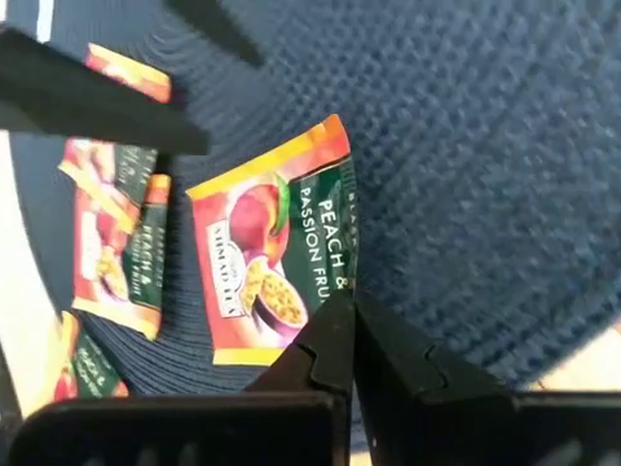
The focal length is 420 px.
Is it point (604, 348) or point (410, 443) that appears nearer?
point (410, 443)

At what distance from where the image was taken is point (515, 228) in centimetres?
9.3

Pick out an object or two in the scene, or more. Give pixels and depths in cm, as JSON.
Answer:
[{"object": "orange-red tea sachet", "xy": [278, 244], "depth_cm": 12.6}]

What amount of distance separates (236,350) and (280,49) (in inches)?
3.89

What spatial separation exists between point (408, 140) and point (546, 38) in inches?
1.44

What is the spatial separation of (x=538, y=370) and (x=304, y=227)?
0.068 metres

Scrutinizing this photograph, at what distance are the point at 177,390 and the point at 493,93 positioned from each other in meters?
0.154

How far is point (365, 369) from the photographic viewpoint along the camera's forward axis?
0.084 m

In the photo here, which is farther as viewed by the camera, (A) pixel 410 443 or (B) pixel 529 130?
(B) pixel 529 130

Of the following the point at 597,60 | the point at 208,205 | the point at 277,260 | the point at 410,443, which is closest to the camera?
the point at 410,443

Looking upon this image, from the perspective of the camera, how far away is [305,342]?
74mm

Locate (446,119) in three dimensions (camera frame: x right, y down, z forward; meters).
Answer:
(0.033, -0.028, 0.102)

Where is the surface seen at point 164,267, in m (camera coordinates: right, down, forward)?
(-0.059, 0.014, 0.170)

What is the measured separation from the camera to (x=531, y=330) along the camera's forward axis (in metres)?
0.092

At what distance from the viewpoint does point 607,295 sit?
83mm

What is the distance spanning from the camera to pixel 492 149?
0.313 feet

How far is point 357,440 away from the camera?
11.6cm

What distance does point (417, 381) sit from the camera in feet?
0.199
